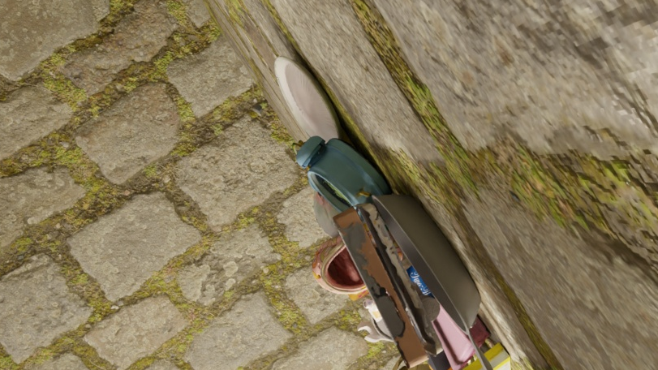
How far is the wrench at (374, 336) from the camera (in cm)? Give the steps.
Opposite edges: (357, 330), (470, 344)
Physical span across the view ≈ 22.6 cm
Span in pixels = sqrt((470 - 357)^2 + (344 - 330)^2) = 114 px
Focal length ≈ 740 px
Depth = focal length * physical span / span in pixels = 740 * 22.6 / 114 = 146.7 cm
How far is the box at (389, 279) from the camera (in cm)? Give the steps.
Opposite edges: (349, 209), (426, 360)
Physical span across the view ≈ 21.6 cm
Span in pixels = sqrt((426 - 349)^2 + (360 - 209)^2) = 169 px
Depth = focal length * physical span / span in pixels = 740 * 21.6 / 169 = 94.6 cm
